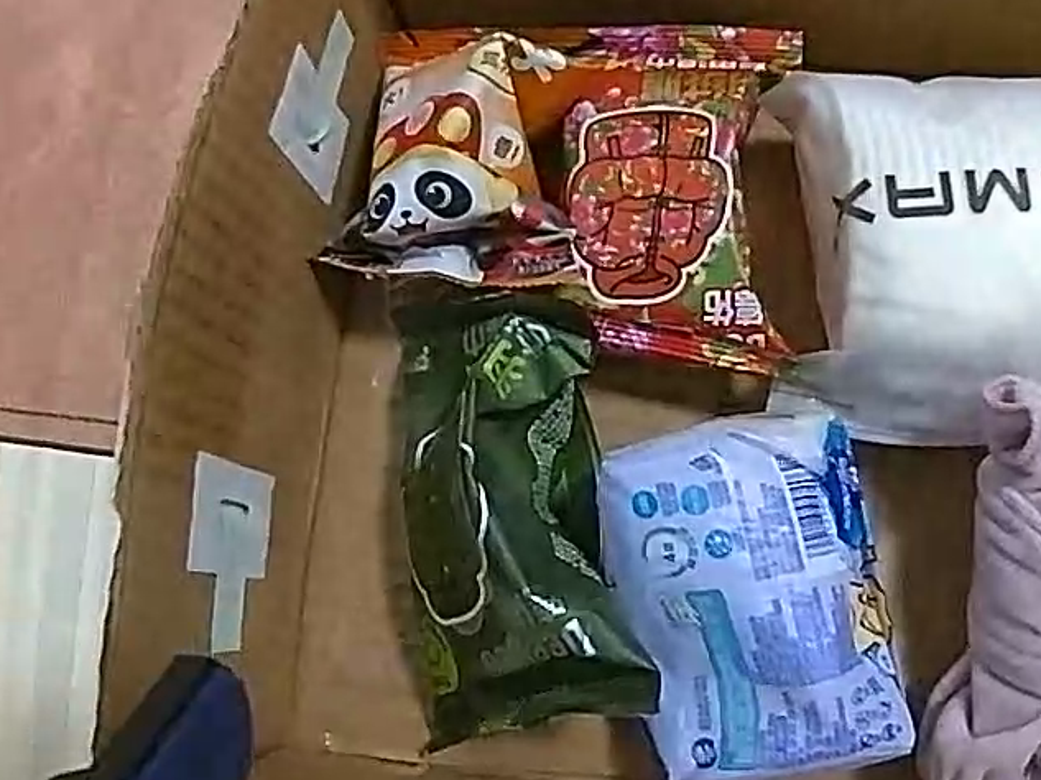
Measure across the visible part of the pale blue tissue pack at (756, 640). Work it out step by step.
Physical size ≈ 9.1 cm
Edges: (710, 422), (785, 776)
Size in the image = √((785 − 710)² + (776 − 422)²) = 362 px
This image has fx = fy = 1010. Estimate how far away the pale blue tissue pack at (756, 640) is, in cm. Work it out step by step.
Distance from the camera = focal length × physical size / size in the image = 1010 × 9.1 / 362 = 25.4 cm
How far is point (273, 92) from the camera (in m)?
0.243
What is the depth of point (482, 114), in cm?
26.3
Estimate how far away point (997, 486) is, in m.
0.254
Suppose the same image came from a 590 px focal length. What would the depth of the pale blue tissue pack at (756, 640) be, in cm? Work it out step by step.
Distance from the camera = focal length × physical size / size in the image = 590 × 9.1 / 362 = 14.8 cm
